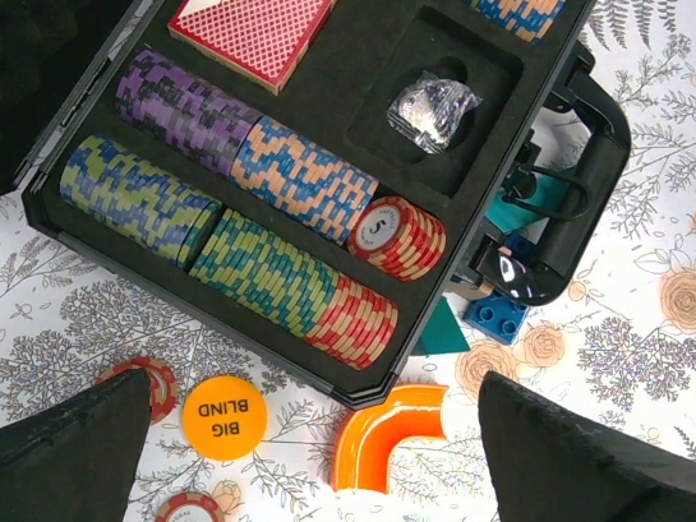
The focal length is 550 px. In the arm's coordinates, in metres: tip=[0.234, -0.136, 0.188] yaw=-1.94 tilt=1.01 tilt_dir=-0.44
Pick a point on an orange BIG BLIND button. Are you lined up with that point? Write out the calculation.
Orange BIG BLIND button: pixel (224, 416)
Where the gripper would land if lowered vertically: (280, 382)
Gap right in the image ~ -0.032 m
Gap up in the image ~ -0.019 m
Image right, in the arm's axes = (cos(yaw), sin(yaw)) = (cos(-1.94), sin(-1.94)) = (-0.361, -0.933)
Image up, in the arm's axes = (-sin(yaw), cos(yaw)) = (0.933, -0.361)
Move = gap right * image right + gap up * image up = -0.032 * (-0.361, -0.933) + (-0.019) * (0.933, -0.361) = (-0.006, 0.037) m
Target = tip + move = (0.234, -0.136) + (-0.006, 0.037) = (0.228, -0.099) m
Distance to move = sqrt((-0.006)**2 + 0.037**2) = 0.037 m
Lined up (within 0.02 m)? 0.037 >= 0.02, so no
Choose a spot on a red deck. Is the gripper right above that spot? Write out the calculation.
Red deck: pixel (252, 35)
Where the gripper would land if lowered vertically: (280, 382)
Gap right in the image ~ -0.020 m
Gap up in the image ~ 0.177 m
Image right, in the arm's axes = (cos(yaw), sin(yaw)) = (cos(-1.94), sin(-1.94)) = (-0.361, -0.933)
Image up, in the arm's axes = (-sin(yaw), cos(yaw)) = (0.933, -0.361)
Move = gap right * image right + gap up * image up = -0.020 * (-0.361, -0.933) + 0.177 * (0.933, -0.361) = (0.172, -0.045) m
Target = tip + move = (0.234, -0.136) + (0.172, -0.045) = (0.406, -0.181) m
Distance to move = sqrt(0.172**2 + (-0.045)**2) = 0.178 m
Lined up (within 0.02 m)? 0.178 >= 0.02, so no
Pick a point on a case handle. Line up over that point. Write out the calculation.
Case handle: pixel (591, 167)
Where the gripper would land if lowered vertically: (280, 382)
Gap right in the image ~ 0.177 m
Gap up in the image ~ 0.124 m
Image right, in the arm's axes = (cos(yaw), sin(yaw)) = (cos(-1.94), sin(-1.94)) = (-0.361, -0.933)
Image up, in the arm's axes = (-sin(yaw), cos(yaw)) = (0.933, -0.361)
Move = gap right * image right + gap up * image up = 0.177 * (-0.361, -0.933) + 0.124 * (0.933, -0.361) = (0.052, -0.210) m
Target = tip + move = (0.234, -0.136) + (0.052, -0.210) = (0.286, -0.346) m
Distance to move = sqrt(0.052**2 + (-0.210)**2) = 0.216 m
Lined up already (within 0.02 m)? 0.216 >= 0.02, so no
